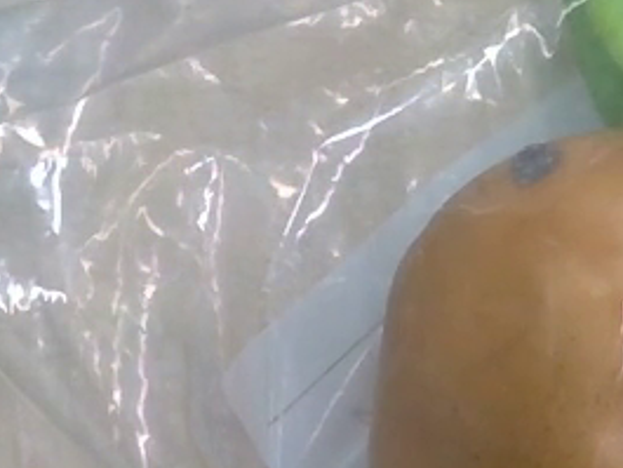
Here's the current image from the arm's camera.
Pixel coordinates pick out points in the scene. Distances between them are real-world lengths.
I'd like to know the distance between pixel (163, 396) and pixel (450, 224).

74 millimetres.

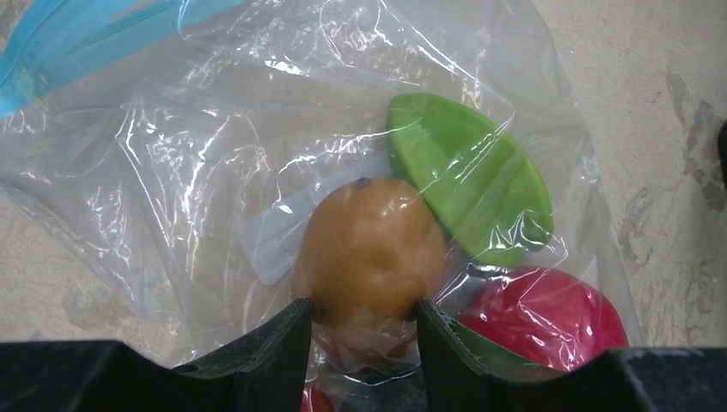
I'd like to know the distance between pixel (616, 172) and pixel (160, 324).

269 millimetres.

